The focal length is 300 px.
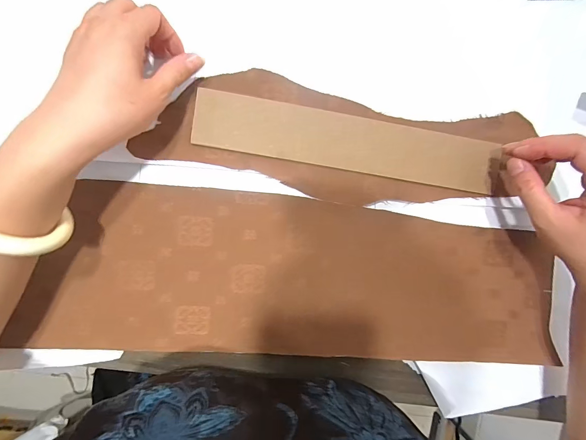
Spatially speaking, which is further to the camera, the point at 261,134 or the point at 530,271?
the point at 530,271

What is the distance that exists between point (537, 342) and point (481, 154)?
0.739 feet

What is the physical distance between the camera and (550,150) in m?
0.252

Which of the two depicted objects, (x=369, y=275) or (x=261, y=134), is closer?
(x=261, y=134)

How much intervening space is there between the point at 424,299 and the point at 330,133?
20.7 centimetres

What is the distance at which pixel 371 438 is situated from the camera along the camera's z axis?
214 mm

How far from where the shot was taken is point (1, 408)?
1.006 m

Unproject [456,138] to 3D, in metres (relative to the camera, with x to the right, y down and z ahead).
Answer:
(0.170, -0.085, 0.318)

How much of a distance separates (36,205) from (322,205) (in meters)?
0.232

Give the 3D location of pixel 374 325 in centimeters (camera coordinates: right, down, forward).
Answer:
(8.9, 11.4, 32.9)

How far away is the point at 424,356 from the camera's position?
0.334 metres

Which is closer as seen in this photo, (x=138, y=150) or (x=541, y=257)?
(x=138, y=150)

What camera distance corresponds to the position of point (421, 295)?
13.27 inches

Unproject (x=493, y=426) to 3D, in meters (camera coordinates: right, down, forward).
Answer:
(0.707, 0.728, 1.075)

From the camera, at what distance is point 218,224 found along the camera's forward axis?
1.011 ft

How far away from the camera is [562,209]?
10.36 inches

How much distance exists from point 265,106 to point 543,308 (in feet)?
1.267

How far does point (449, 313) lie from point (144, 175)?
1.166 ft

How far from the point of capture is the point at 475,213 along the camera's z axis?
1.082 feet

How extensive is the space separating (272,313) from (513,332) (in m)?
0.275

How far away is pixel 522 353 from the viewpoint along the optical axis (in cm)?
34.3
